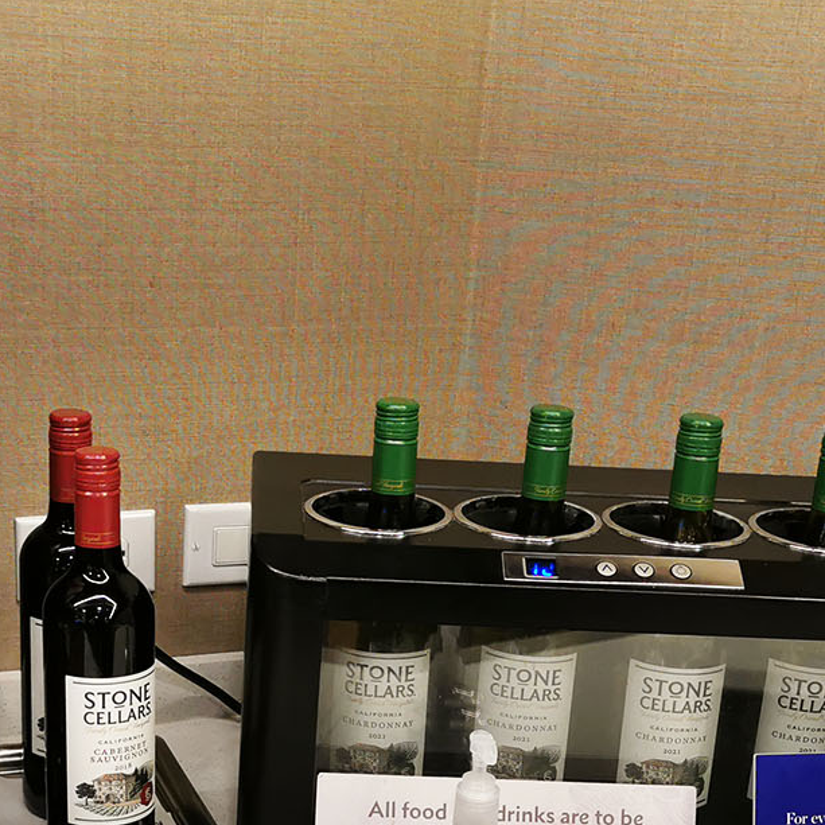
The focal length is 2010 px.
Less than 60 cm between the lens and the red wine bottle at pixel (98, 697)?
nope

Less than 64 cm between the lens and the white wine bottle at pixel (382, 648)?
nope

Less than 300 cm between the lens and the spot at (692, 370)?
yep

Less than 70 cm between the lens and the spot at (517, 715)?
nope

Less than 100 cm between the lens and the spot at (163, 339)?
nope

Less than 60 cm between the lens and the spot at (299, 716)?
nope

